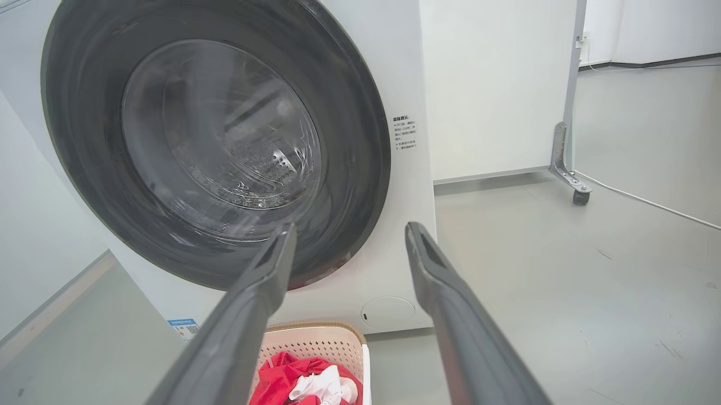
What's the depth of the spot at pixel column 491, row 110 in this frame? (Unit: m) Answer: Maybe 0.935 m.
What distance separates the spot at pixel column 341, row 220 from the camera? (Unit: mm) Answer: That's 455 mm.
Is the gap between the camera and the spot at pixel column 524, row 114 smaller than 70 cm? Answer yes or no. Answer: no
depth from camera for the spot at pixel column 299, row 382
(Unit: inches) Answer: It's about 19.8 in away.
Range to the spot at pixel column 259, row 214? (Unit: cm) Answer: 49.7 cm from the camera.
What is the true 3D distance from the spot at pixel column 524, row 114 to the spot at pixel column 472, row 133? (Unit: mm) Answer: About 179 mm, straight-line.
